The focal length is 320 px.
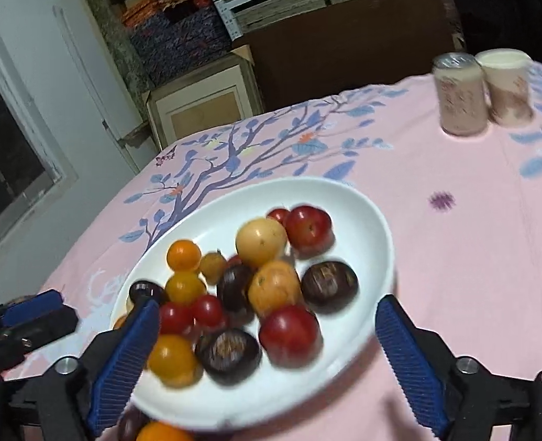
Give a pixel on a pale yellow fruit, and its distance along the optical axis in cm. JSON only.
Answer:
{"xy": [261, 240], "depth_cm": 24.2}

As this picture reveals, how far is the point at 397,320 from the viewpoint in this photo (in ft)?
0.322

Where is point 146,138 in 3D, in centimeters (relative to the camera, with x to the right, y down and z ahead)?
(-68.0, -44.5, 163.7)

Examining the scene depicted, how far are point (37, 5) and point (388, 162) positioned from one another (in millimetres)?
1701

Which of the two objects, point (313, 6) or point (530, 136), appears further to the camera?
point (313, 6)

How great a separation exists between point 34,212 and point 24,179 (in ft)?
0.594

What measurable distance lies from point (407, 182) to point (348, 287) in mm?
159

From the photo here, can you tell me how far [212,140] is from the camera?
638 millimetres

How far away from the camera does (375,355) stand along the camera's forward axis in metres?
0.190

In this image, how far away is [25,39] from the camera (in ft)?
3.188

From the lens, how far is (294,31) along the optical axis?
114.0 centimetres

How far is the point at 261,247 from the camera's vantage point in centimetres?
24.1

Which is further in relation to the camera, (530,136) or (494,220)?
(530,136)

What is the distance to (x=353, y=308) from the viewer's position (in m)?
0.213

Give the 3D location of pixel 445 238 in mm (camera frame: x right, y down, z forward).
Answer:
(144, 15, 239)

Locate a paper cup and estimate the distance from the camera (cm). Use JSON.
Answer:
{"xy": [508, 87], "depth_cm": 27.7}

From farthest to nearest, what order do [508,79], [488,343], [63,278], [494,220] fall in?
[63,278], [508,79], [494,220], [488,343]

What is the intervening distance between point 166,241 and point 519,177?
0.378 metres

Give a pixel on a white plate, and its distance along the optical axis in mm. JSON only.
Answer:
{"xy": [366, 218], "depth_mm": 252}

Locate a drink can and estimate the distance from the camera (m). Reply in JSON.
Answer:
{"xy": [460, 93], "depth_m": 0.301}

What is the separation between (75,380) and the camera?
6.7 cm
